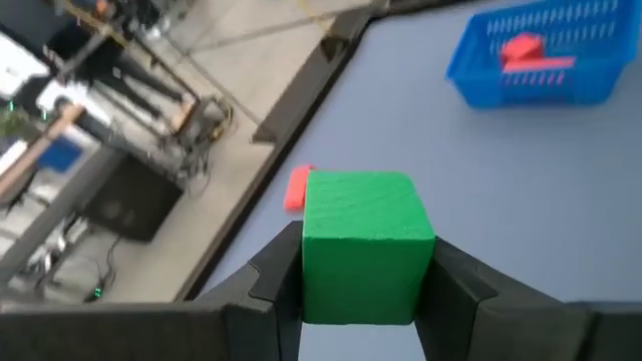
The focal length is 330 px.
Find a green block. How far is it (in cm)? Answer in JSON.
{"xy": [368, 235], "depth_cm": 7.7}
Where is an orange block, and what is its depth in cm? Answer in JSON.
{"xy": [295, 192], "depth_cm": 44.5}
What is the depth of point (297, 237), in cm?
9.2
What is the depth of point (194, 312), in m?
0.035
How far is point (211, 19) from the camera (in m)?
4.448
